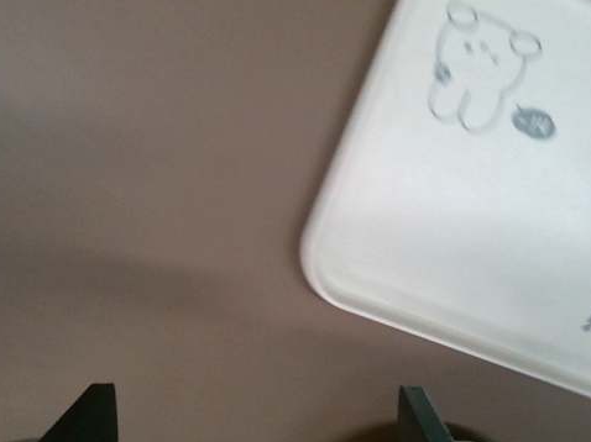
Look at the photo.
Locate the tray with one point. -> (x=505, y=229)
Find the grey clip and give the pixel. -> not found
